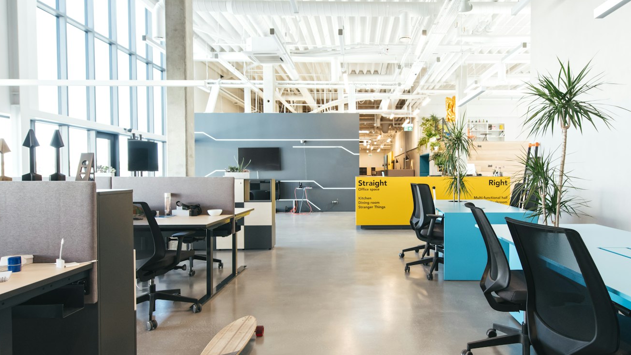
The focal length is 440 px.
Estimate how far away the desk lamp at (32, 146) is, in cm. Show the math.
Edges: (32, 128), (31, 181)
Actual span ≈ 31.1 cm
Span in the image = √((32 − 31)² + (181 − 128)²) = 53 px
Depth = focal length × actual span / span in the image = 440 × 31.1 / 53 = 258.2 cm
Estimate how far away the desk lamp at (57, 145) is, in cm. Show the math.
Edges: (57, 129), (57, 181)
Actual span ≈ 34.7 cm
Span in the image = 181 − 129 = 52 px
Depth = focal length × actual span / span in the image = 440 × 34.7 / 52 = 293.6 cm
